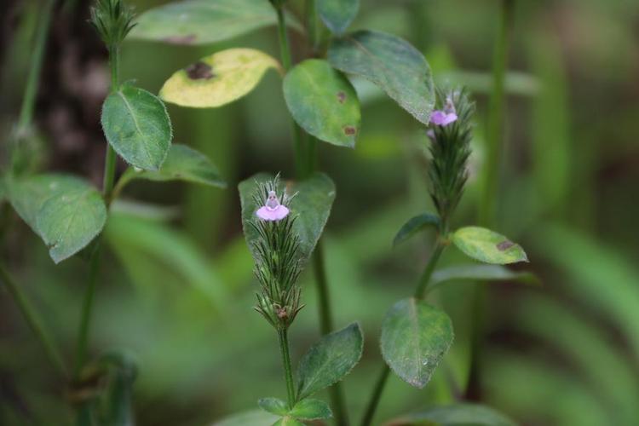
the green stem @ (287,365) camera range (meters) = 0.223
the yellowing leaf @ (218,78) z-depth (meters) = 0.245
Euclidean the green stem @ (287,365)–the spot at pixel (460,123) (meters) = 0.056
the spot at pixel (460,123) depth estimate (meters) = 0.241
sensor-to-spot at pixel (457,96) distance (meters) = 0.243
